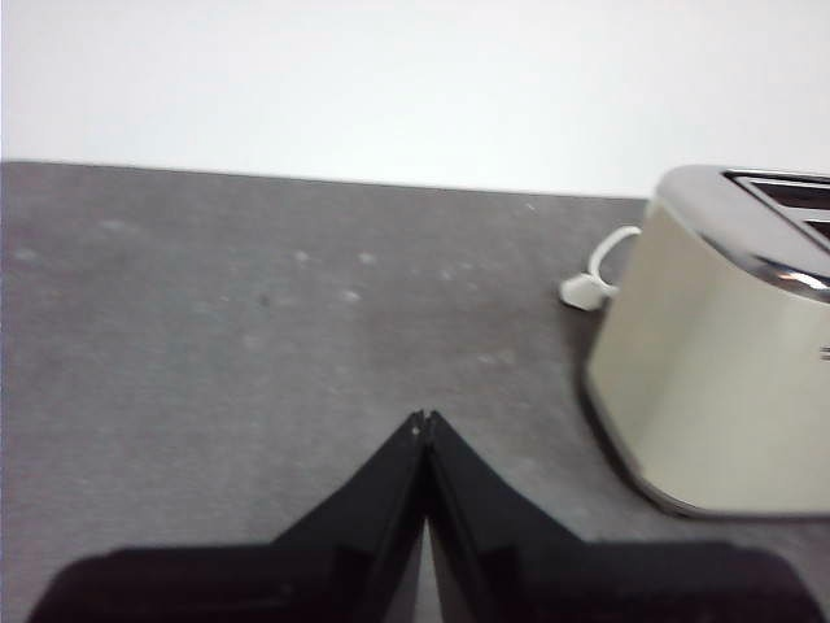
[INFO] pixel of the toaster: (712, 364)
